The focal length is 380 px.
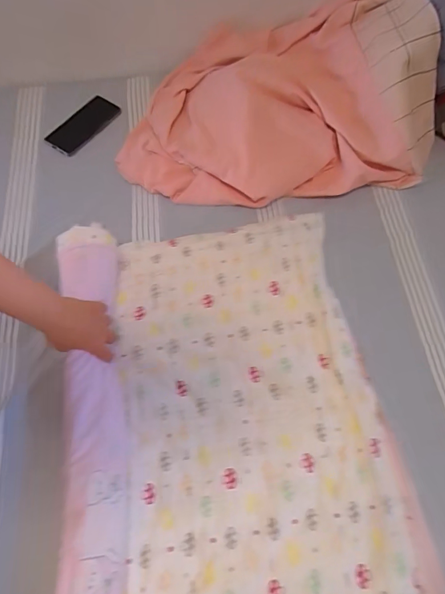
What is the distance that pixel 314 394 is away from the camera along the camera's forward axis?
0.596 m

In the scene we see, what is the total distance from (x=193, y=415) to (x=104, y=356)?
0.160 meters

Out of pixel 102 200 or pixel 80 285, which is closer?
pixel 80 285

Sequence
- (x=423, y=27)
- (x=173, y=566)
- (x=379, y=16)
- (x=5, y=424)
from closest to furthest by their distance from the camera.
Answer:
(x=173, y=566)
(x=5, y=424)
(x=423, y=27)
(x=379, y=16)

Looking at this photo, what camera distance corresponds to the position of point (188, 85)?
2.693 ft

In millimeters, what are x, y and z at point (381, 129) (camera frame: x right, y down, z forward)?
(301, -316, 699)

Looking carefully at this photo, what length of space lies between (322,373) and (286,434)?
108mm

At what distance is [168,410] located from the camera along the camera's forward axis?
59.3cm

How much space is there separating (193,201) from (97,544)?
55.4 centimetres

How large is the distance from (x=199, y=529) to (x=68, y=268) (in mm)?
432

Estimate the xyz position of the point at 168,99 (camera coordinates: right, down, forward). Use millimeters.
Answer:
(-117, -426, 812)

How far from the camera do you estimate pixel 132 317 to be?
2.146ft

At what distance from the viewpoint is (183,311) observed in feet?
2.153

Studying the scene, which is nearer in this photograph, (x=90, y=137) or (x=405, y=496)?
(x=405, y=496)

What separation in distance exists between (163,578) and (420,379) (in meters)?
0.441

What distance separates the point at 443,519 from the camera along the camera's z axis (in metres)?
0.564

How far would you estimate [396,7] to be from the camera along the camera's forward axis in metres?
0.707

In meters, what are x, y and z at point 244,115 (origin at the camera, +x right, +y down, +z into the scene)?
(0.043, -0.355, 0.731)

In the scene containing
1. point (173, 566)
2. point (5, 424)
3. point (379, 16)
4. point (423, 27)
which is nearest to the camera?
point (173, 566)

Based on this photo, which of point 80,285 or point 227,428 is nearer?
point 227,428

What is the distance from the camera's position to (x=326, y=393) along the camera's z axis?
595 mm

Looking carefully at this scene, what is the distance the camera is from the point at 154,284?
2.208 feet

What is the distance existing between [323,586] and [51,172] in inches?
34.73
